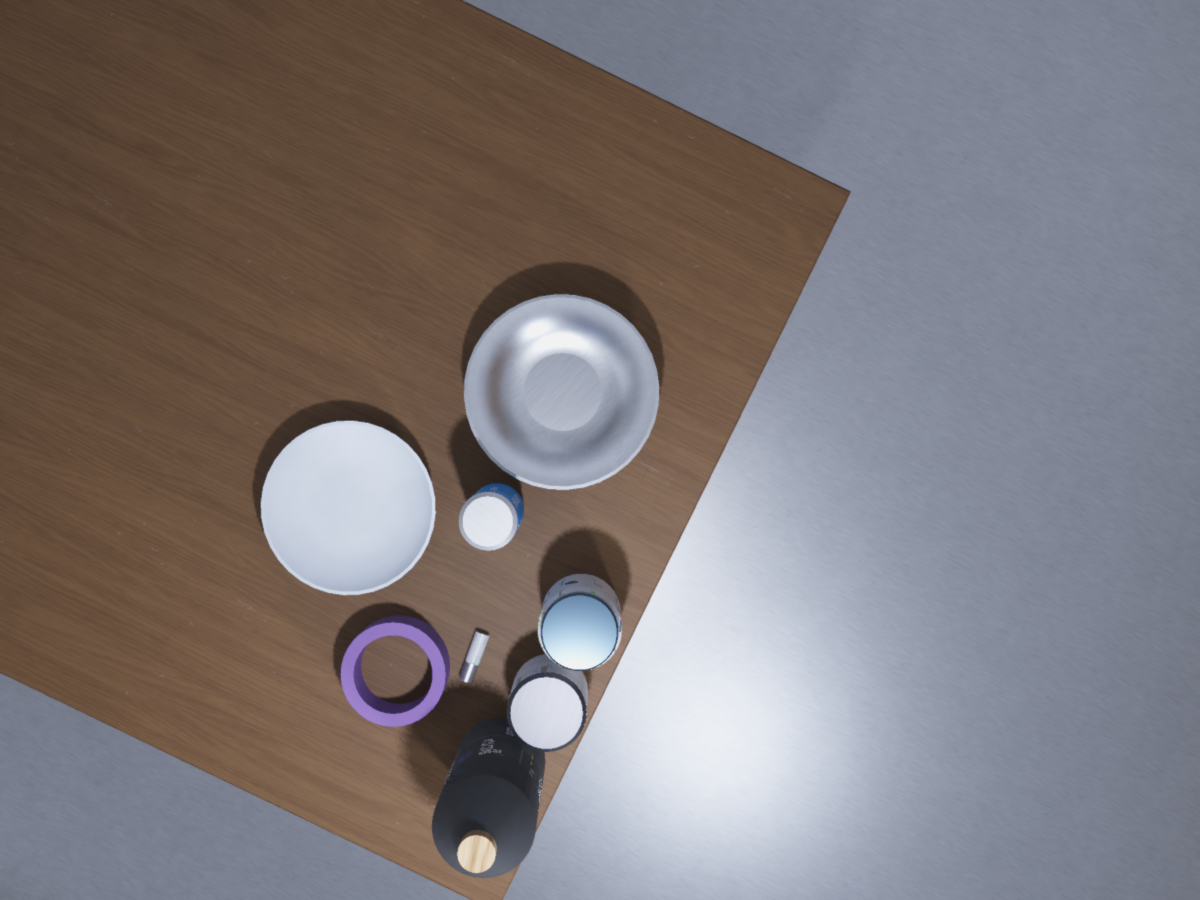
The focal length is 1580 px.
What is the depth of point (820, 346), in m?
2.39
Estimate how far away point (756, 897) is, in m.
2.43
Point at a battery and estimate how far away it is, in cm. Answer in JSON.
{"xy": [474, 656], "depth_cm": 154.9}
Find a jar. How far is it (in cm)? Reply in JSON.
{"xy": [580, 622], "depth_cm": 143.1}
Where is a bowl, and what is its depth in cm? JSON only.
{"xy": [561, 391], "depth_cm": 154.9}
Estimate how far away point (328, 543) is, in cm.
155.5
